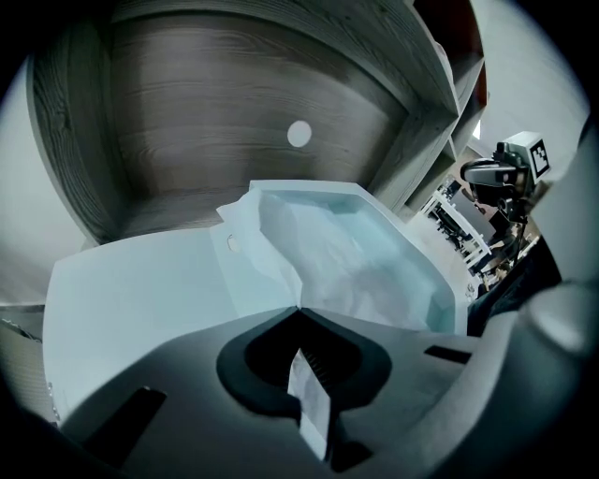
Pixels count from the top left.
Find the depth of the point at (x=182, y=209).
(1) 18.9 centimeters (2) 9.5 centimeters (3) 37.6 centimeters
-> (1) 18.9 centimeters
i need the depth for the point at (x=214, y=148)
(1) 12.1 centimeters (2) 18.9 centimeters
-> (2) 18.9 centimeters
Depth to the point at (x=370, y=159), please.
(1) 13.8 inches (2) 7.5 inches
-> (1) 13.8 inches
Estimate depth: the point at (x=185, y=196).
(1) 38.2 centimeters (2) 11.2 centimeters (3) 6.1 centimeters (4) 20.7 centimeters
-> (4) 20.7 centimeters
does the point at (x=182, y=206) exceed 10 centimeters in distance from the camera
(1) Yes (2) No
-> (1) Yes
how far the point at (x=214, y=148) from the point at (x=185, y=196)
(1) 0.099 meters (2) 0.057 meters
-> (1) 0.099 meters
